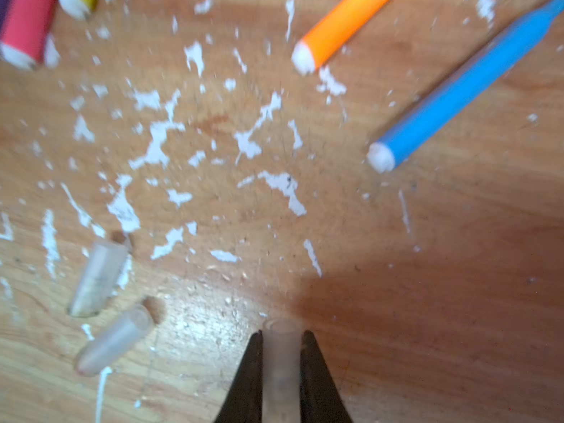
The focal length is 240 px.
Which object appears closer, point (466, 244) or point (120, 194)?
point (466, 244)

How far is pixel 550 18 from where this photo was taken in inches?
4.30

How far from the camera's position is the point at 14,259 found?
0.143 meters

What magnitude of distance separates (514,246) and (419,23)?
117mm

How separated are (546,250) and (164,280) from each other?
191mm

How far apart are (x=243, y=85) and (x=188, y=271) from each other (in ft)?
0.332

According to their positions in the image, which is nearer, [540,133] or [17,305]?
[540,133]

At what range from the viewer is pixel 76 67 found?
0.148m

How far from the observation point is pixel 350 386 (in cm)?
11.9

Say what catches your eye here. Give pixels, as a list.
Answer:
- clear pen cap [281,366]

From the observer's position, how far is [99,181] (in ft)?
0.462

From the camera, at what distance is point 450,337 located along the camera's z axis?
4.56 inches

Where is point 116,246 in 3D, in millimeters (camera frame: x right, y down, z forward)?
(-89, 18, 131)

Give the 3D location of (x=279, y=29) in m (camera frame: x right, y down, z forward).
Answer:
(-0.002, -0.097, 0.135)

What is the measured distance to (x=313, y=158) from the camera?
12.9 centimetres

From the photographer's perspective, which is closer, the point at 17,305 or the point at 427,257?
the point at 427,257

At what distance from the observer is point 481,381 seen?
0.113 metres
